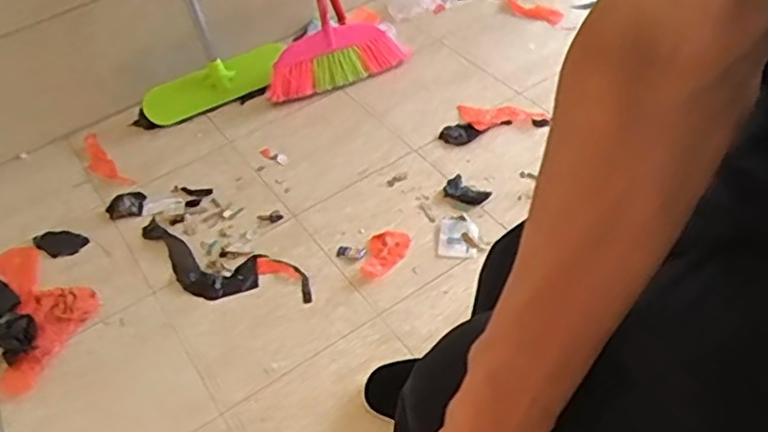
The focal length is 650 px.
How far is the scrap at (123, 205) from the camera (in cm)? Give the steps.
Opposite edges: (105, 209), (144, 202)
Actual size ≈ 7.7 cm
Size in the image = sqrt((144 - 105)^2 + (209 - 202)^2) = 40 px
Depth = focal length * actual size / size in the image = 650 * 7.7 / 40 = 125.1 cm
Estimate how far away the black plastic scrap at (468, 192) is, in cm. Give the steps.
Opposite edges: (446, 181), (484, 202)
Actual size ≈ 8.6 cm
Size in the image = sqrt((484 - 446)^2 + (202 - 181)^2) = 43 px
Depth = focal length * actual size / size in the image = 650 * 8.6 / 43 = 130.0 cm
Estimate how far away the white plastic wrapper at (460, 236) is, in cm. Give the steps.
Opposite edges: (459, 214), (459, 258)
Actual size ≈ 8.1 cm
Size in the image = 258 - 214 = 44 px
Depth = focal length * actual size / size in the image = 650 * 8.1 / 44 = 119.7 cm
